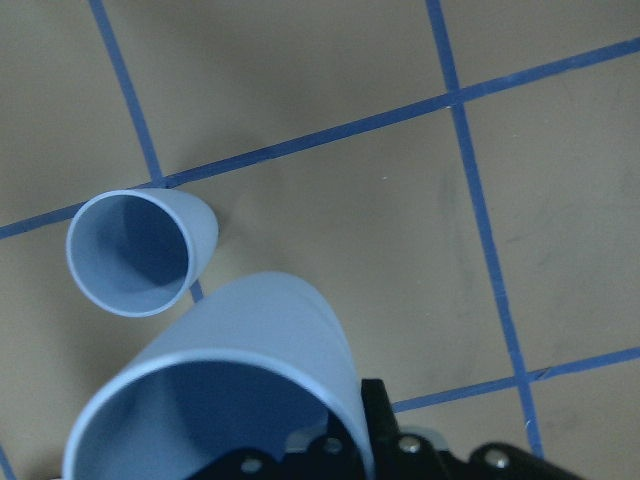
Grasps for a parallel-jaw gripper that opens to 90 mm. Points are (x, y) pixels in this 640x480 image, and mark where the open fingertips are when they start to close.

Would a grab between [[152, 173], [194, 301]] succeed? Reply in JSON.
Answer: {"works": true}

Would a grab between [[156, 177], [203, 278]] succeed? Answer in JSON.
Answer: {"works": true}

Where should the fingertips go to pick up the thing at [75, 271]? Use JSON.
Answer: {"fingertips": [[157, 177], [210, 276]]}

